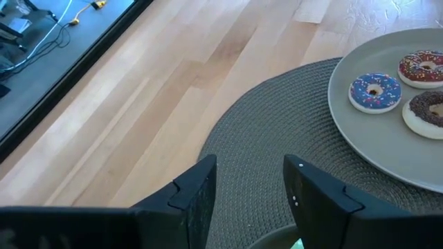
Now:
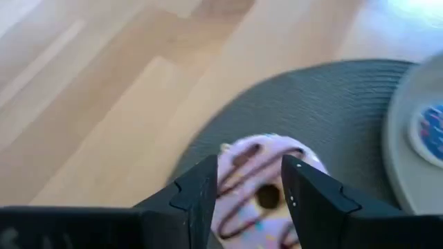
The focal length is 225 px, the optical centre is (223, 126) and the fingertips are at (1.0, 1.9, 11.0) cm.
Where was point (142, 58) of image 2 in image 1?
[182, 89]
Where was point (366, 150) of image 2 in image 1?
[320, 117]
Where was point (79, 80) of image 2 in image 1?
[149, 108]
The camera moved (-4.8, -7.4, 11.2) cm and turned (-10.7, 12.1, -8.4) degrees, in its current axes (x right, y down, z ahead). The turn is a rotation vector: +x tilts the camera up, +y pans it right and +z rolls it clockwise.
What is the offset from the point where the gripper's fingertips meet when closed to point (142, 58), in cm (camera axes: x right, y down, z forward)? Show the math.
Match in image 1: (182, 89)
Lens distortion: small
With the camera's turn undone = (182, 89) rotated by (10.7, -12.1, 8.4) degrees = (136, 30)
Disparity in y = 30 - 58 = -28 px
Pixels from centre = 30 - 126 = -96 px
Depth = (focal length * move down - pixels from centre * move ahead) / disparity = (225 * (-7.4) - (-96) * 11.2) / (-28) = (-1665 - (-1075.2)) / (-28) = -589.8 / (-28) = 21.1 cm
Right of the camera = (x - centre x) * depth / focal length = (142 - 223) * 21.1 / 225 = -7.6 cm
Down from the camera = (y - centre y) * depth / focal length = (58 - 126) * 21.1 / 225 = -6.4 cm
From the fingertips = (right, down, depth) - fingertips = (-7.6, -6.4, 21.1) - (1.0, 1.9, 11.0) = (-8.6, -8.3, 10.1) cm
Would the fingertips close on that exact spot? no
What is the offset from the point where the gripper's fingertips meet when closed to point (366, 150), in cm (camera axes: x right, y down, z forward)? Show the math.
Match in image 1: (320, 117)
Lens distortion: small
With the camera's turn undone = (320, 117) rotated by (10.7, -12.1, 8.4) degrees = (272, 87)
Disparity in x = 272 - 366 = -94 px
Pixels from centre = 272 - 223 = 49 px
Depth = (focal length * move right - pixels from centre * move ahead) / disparity = (225 * (-4.8) - 49 * 11.2) / (-94) = (-1080 - 548.8) / (-94) = -1628.8 / (-94) = 17.3 cm
Right of the camera = (x - centre x) * depth / focal length = (366 - 223) * 17.3 / 225 = 11.0 cm
Down from the camera = (y - centre y) * depth / focal length = (150 - 126) * 17.3 / 225 = 1.8 cm
From the fingertips = (right, down, depth) - fingertips = (11.0, 1.8, 17.3) - (1.0, 1.9, 11.0) = (10.0, -0.1, 6.3) cm
Would the fingertips close on that exact spot? no
